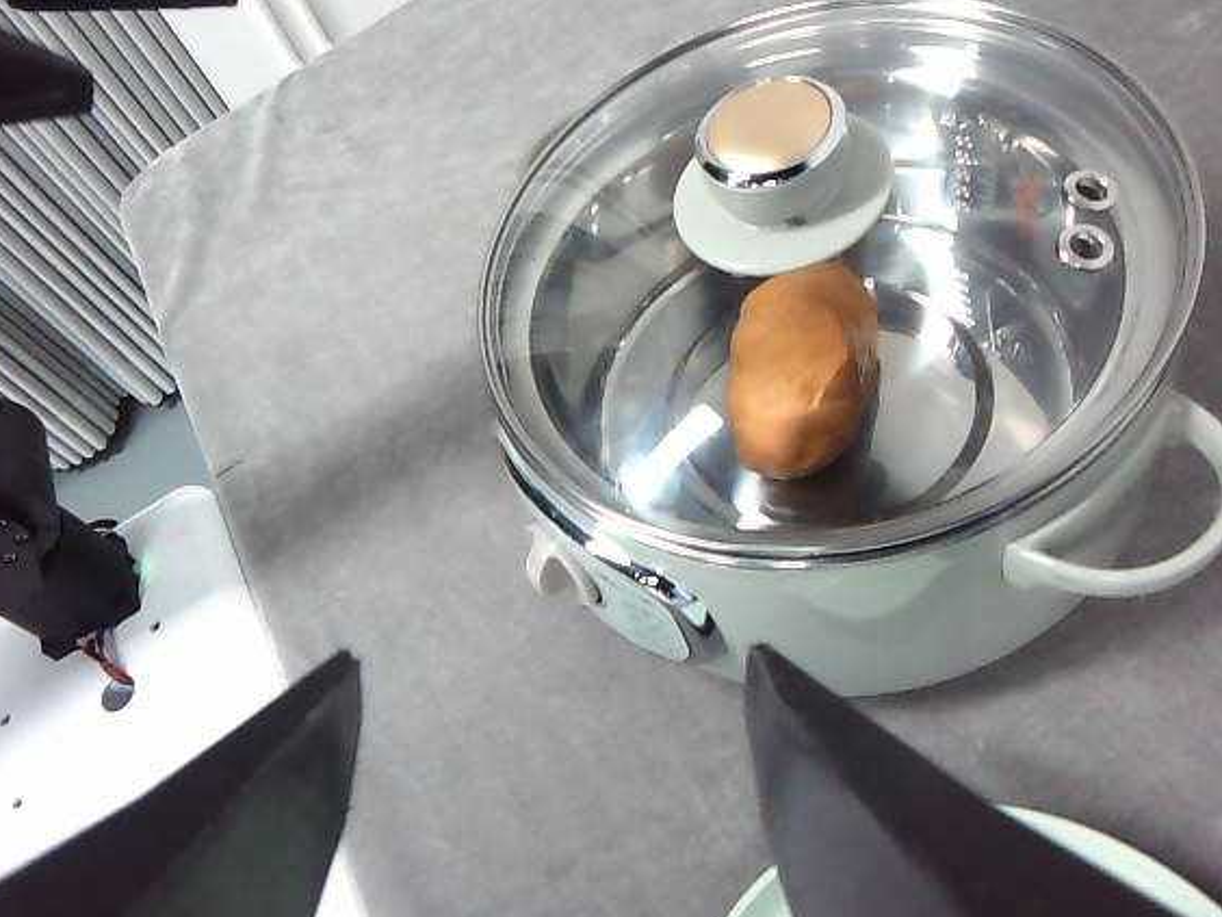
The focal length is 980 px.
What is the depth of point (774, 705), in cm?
10.8
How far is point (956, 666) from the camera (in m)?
0.349
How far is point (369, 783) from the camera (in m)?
0.441
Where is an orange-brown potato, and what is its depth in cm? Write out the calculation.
Position in the image: (802, 367)
Edge pixels: (731, 369), (876, 369)
Size in the image = 876 − 731 = 145 px
Actual size ≈ 5.6 cm
Depth = focal length × actual size ÷ size in the image = 980 × 5.6 ÷ 145 = 37.8 cm
